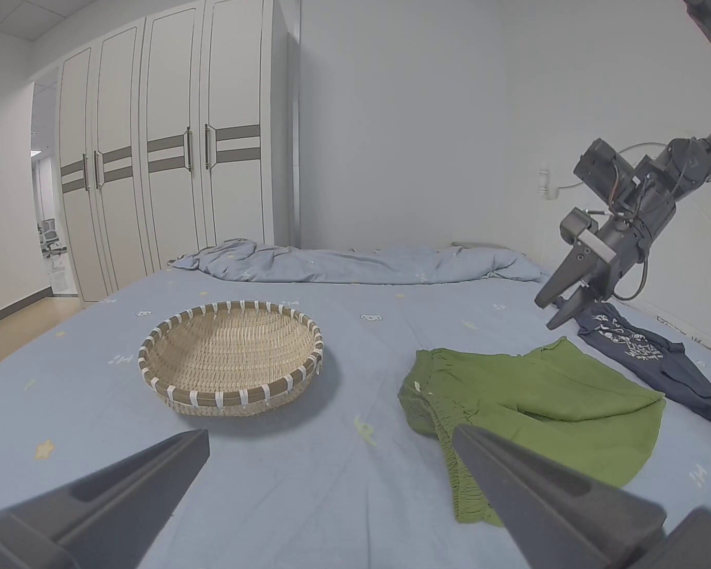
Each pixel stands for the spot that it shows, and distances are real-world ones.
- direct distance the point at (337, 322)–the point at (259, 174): 40.9 in.
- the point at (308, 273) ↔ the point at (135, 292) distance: 24.4 in.
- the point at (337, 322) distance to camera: 23.9 in.
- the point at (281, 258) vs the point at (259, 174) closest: The point at (281, 258).
